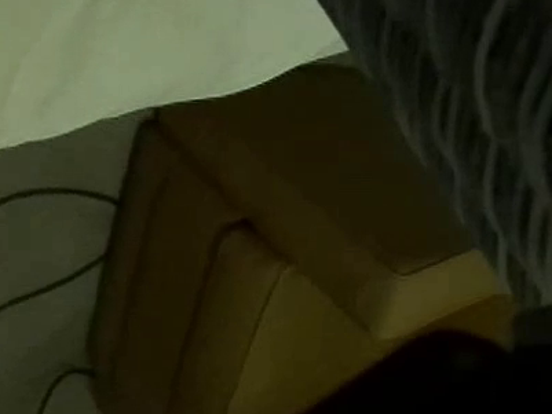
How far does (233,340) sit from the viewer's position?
1.595m

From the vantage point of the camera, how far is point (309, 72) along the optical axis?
1848 mm

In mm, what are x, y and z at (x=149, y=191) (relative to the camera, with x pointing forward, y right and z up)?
(1715, -200, 26)

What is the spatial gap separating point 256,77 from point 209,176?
90.9 cm

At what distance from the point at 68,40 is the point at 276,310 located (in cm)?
99.9

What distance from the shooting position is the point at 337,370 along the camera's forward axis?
5.975 ft

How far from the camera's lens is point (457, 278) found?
143.1 cm

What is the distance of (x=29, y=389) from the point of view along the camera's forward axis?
198.0 centimetres

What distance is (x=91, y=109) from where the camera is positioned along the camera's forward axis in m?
0.647

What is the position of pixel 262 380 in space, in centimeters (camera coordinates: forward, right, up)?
(166.0, -1.7, -27.8)

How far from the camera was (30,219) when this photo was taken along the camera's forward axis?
1.735m

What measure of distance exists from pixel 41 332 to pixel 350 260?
0.738 meters

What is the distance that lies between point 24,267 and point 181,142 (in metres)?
0.356

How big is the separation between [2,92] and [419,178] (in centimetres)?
105.3

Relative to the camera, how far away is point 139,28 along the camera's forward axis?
24.41 inches

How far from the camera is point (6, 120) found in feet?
2.027

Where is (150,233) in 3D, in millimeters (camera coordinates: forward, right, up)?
(1735, -200, -42)
